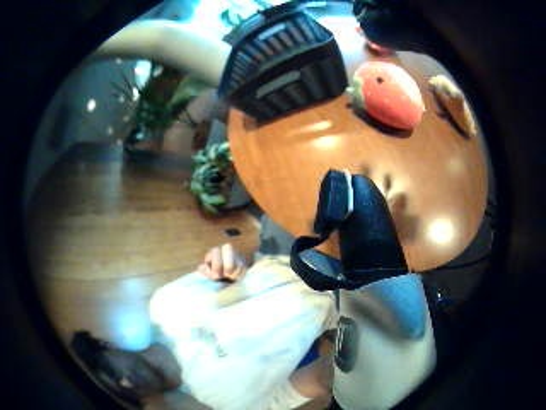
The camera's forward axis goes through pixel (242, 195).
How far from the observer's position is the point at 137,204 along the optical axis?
865 mm

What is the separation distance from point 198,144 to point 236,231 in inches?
52.84

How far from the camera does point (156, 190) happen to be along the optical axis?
1.176 m

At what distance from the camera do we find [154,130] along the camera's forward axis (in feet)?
5.506

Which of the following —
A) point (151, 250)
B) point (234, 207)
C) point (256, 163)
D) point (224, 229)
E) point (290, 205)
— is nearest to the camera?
point (290, 205)

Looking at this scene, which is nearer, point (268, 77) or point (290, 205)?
point (268, 77)

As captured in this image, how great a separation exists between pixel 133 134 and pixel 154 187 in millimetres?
1131

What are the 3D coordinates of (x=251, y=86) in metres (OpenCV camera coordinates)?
(0.017, -0.207, 0.202)

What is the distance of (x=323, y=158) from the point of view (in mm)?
224

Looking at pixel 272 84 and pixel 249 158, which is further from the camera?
pixel 249 158

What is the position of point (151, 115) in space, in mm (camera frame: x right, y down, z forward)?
(-1363, -1209, 1511)

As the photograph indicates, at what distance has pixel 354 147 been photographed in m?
0.179

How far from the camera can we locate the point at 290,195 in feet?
0.907

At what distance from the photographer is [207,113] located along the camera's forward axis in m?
2.145

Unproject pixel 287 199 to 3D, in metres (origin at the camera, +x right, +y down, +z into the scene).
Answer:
(0.099, 0.006, 0.283)

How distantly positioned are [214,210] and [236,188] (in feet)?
0.892

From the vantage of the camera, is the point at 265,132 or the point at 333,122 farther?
the point at 265,132

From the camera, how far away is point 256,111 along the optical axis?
28.6cm

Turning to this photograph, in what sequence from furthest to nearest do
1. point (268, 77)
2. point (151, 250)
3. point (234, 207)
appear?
point (234, 207) > point (151, 250) > point (268, 77)

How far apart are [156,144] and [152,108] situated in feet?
1.852

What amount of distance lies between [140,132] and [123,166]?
1.958ft

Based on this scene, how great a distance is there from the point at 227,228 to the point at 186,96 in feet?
4.684

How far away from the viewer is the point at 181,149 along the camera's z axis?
2.036m
